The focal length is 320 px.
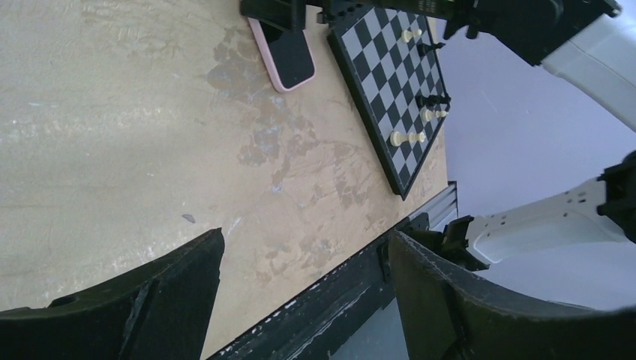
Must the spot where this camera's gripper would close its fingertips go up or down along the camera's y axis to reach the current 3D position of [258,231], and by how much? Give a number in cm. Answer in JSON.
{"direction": "down", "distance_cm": 3.0}

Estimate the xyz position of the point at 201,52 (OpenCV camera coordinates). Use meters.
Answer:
(-0.116, -0.123, 0.304)

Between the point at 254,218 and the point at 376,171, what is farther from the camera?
the point at 376,171

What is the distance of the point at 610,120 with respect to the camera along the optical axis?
613 mm

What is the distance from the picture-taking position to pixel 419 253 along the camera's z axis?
109 mm

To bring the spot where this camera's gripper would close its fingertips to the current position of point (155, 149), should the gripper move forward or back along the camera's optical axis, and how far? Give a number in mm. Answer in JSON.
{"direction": "forward", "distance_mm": 127}

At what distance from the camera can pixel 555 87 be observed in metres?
0.65

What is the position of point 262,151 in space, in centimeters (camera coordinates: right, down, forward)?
(-6.8, -3.5, 36.2)

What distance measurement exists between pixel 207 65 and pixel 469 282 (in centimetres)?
30.4

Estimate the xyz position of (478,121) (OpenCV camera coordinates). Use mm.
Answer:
(369, -146, 758)

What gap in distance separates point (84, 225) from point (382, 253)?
0.42 metres

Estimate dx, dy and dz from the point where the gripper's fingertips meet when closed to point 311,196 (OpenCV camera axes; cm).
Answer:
(-0.7, -0.6, 27.9)

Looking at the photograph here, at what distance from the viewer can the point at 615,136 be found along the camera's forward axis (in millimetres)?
615

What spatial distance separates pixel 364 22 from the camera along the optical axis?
0.48m

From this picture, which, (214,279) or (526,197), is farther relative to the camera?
(526,197)

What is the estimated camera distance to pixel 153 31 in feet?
0.89

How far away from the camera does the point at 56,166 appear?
0.735ft

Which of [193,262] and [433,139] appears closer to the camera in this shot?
[193,262]

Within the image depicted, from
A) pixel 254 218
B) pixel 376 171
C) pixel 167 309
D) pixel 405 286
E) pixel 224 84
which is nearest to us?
pixel 167 309

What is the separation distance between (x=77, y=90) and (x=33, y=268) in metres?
0.13

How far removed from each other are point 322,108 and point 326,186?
10.7cm

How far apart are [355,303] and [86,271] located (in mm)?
363

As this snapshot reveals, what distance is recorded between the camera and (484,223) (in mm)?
495

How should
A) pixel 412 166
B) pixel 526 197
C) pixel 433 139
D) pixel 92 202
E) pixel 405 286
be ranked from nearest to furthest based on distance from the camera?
pixel 405 286 → pixel 92 202 → pixel 412 166 → pixel 433 139 → pixel 526 197

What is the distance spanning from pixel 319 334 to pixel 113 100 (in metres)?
0.36

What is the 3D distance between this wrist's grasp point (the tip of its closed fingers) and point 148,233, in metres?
0.19

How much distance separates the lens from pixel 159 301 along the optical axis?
3.48 inches
